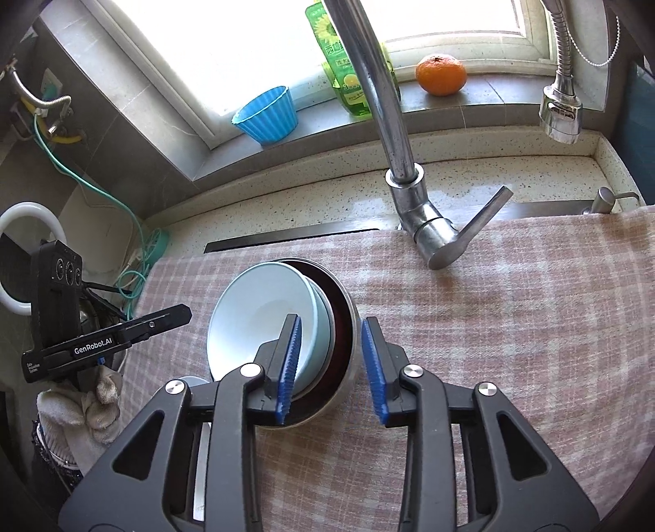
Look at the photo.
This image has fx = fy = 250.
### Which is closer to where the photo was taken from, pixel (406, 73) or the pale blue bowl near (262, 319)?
The pale blue bowl near (262, 319).

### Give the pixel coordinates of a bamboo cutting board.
No bamboo cutting board visible.

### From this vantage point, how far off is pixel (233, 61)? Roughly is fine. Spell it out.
Three hundred fifty-seven millimetres.

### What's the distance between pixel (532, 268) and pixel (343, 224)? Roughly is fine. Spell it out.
Two hundred forty-six millimetres.

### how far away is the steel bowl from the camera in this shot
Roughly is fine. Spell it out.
One hundred seventy millimetres.

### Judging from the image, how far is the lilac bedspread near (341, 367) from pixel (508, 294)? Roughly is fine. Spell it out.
Not visible.

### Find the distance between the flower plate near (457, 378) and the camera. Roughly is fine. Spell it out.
No flower plate visible.

